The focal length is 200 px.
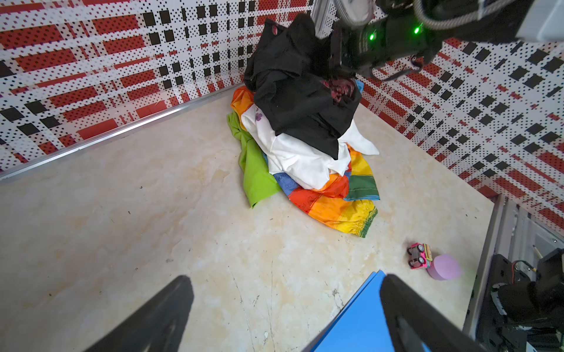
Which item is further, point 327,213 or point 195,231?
point 327,213

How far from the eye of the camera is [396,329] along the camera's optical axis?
81 millimetres

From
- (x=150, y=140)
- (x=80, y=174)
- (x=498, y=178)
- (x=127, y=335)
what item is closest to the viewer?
(x=127, y=335)

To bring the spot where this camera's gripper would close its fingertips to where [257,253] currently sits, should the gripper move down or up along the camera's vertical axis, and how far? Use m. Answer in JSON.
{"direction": "down", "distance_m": 0.083}

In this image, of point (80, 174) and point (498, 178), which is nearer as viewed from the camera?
point (80, 174)

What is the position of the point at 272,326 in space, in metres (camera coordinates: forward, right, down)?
(0.299, -0.019, 0.217)

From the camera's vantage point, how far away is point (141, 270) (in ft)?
1.00

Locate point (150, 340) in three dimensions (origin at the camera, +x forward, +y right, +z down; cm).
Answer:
(7.3, -5.0, 5.8)

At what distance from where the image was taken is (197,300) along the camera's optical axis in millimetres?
298

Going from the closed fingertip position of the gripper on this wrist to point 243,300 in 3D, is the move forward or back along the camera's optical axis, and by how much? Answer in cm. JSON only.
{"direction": "forward", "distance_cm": 21.6}

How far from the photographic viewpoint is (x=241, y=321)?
0.968ft

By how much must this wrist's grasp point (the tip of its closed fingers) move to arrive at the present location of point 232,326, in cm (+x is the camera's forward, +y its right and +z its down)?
(19.6, -7.8, 16.0)

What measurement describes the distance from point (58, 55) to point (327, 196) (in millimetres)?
527

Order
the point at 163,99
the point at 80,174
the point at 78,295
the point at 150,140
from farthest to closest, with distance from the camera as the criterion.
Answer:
the point at 163,99 > the point at 150,140 > the point at 80,174 > the point at 78,295

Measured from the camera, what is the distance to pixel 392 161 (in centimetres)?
54.0

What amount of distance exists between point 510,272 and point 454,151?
1.009 feet

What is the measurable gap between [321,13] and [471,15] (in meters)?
0.57

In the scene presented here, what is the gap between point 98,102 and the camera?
0.41 m

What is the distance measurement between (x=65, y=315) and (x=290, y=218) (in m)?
0.35

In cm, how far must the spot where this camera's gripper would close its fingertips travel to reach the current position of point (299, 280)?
27.5

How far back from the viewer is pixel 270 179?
41.1cm

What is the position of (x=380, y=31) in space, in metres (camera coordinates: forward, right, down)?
(0.277, 0.133, -0.187)

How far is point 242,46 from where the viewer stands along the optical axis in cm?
57.3

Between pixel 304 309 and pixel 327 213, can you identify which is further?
pixel 327 213

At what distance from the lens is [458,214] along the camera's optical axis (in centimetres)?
48.5

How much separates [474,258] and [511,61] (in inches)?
16.09

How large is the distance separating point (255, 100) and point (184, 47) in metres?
0.26
